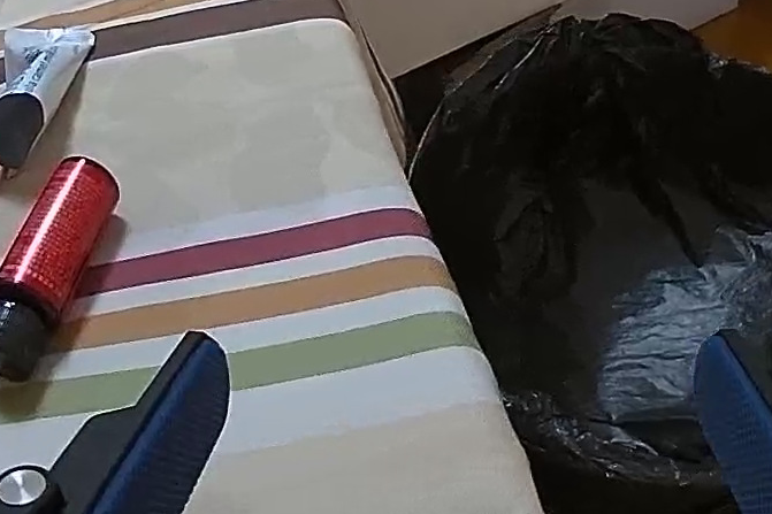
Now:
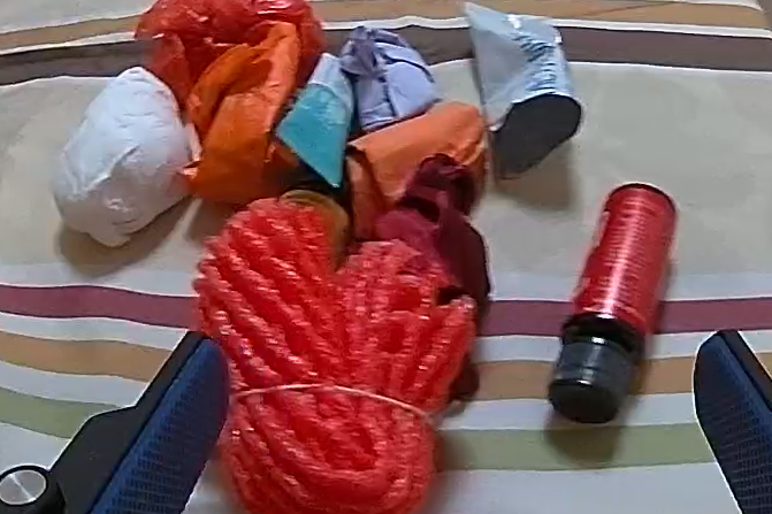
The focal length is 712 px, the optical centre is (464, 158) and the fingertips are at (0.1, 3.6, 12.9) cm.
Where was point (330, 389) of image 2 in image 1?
out of view
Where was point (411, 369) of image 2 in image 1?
out of view
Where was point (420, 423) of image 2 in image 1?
out of view
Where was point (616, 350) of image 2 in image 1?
[22, 311]
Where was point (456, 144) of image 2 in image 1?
out of view
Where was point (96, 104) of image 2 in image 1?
out of view
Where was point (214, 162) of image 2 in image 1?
out of view
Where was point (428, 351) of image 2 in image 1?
out of view
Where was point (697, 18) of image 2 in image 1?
out of view
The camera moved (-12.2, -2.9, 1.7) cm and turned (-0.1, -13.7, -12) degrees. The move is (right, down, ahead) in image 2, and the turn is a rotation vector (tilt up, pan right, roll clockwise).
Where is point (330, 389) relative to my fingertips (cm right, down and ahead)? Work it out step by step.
Same point in image 1: out of view, so can't triangulate
Depth ~ 12.8 cm
Right of the camera ~ -2.5 cm
Down from the camera ~ 4.4 cm
Offset = (right, down, depth) - fingertips = (-2.5, 4.4, 12.8) - (0.1, 3.6, 12.9) = (-2.6, 0.8, -0.1) cm
Would closing now pinch that exact spot? maybe
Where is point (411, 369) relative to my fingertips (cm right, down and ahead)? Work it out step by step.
Same point in image 1: out of view, so can't triangulate
Depth ~ 14.1 cm
Right of the camera = (x - centre x) * depth / focal length = (411 - 464) * 14.1 / 712 = -1.0 cm
Down from the camera = (y - centre y) * depth / focal length = (369 - 158) * 14.1 / 712 = 4.2 cm
Offset = (right, down, depth) - fingertips = (-1.0, 4.2, 14.1) - (0.1, 3.6, 12.9) = (-1.1, 0.6, 1.2) cm
Would closing now pinch that exact spot? maybe
